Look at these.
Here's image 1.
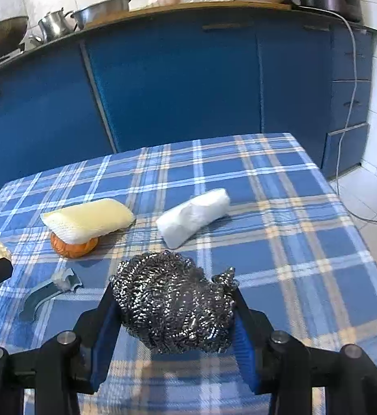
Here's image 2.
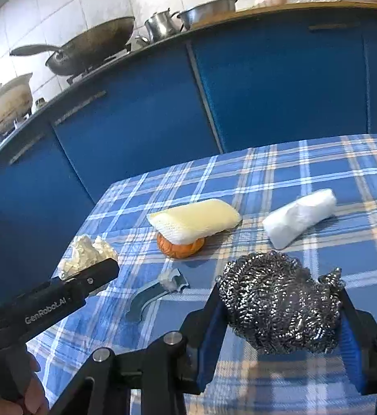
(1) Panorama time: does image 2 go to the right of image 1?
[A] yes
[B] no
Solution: B
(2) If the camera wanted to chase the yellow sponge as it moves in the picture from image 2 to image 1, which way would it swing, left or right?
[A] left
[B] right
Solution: A
